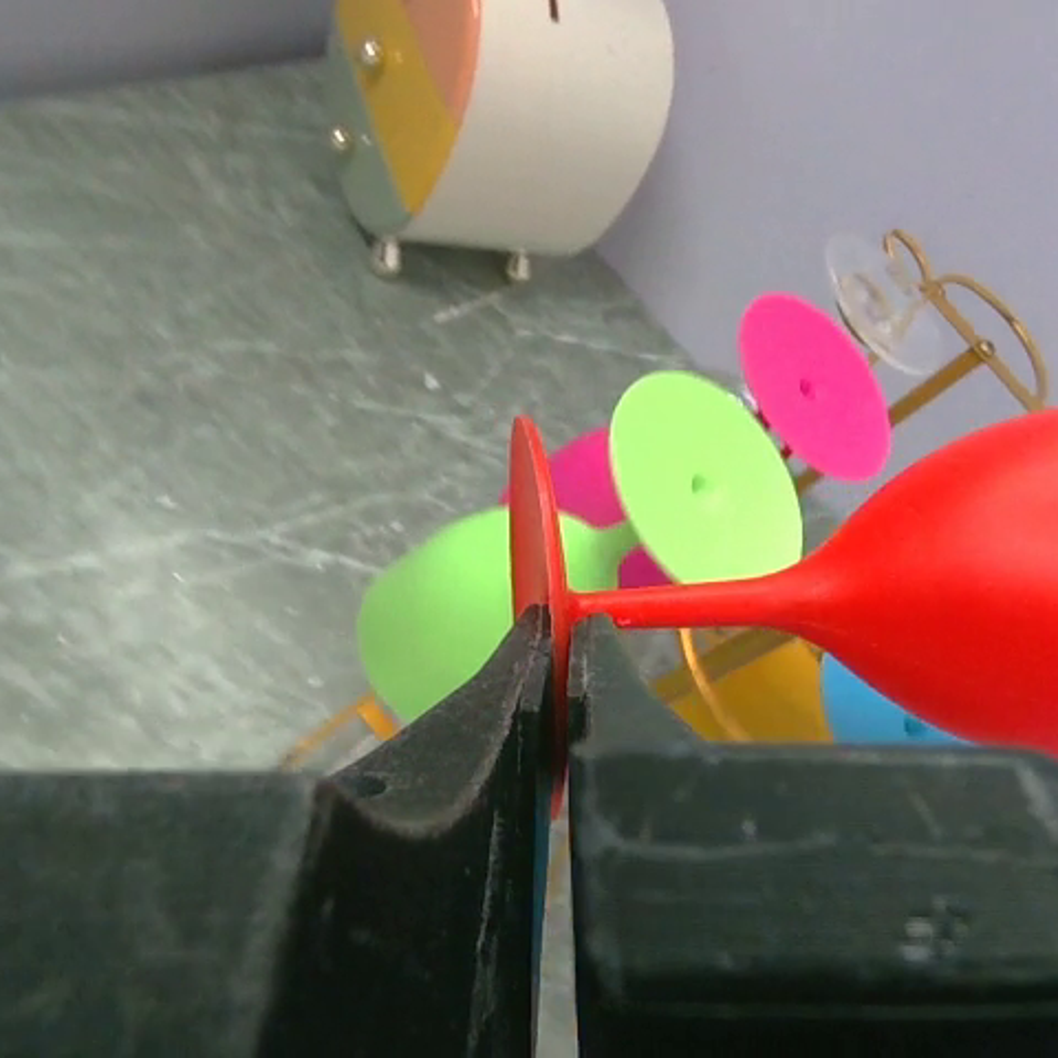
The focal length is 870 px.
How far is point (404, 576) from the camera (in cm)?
33.8
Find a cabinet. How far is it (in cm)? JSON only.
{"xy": [532, 111], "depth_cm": 57.3}
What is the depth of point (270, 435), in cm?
58.0
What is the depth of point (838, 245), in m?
0.36
